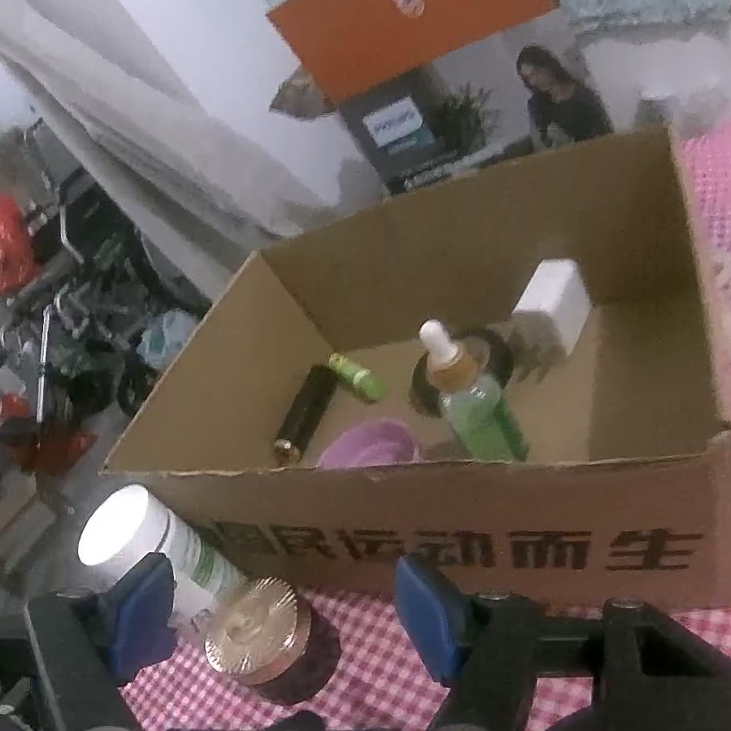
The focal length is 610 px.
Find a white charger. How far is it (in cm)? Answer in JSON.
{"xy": [554, 308], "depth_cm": 31.9}
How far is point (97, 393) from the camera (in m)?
2.037
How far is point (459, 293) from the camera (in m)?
0.401
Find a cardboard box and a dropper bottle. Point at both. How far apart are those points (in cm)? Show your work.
Cardboard box: pixel (622, 503), depth ≈ 16.8 cm
Dropper bottle: pixel (473, 404), depth ≈ 28.3 cm
Gap across the image ≈ 3.7 cm
Depth gap = 28.3 − 16.8 = 11.5 cm
Straight-line distance = √(gap across the image² + depth gap²) = √(3.7² + 11.5²) = 12.1 cm
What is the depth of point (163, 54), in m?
1.146
